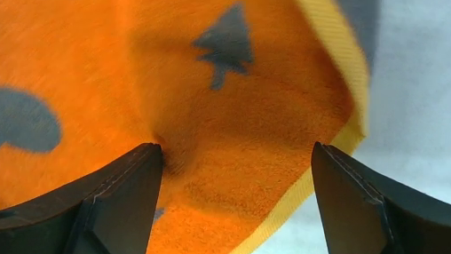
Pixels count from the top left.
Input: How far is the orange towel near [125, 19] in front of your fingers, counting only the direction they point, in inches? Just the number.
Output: 1.3
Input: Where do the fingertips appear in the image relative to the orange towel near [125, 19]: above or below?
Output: below
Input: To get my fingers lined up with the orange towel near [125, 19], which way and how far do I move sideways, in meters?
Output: left 0.041
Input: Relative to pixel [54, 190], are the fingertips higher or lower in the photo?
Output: higher
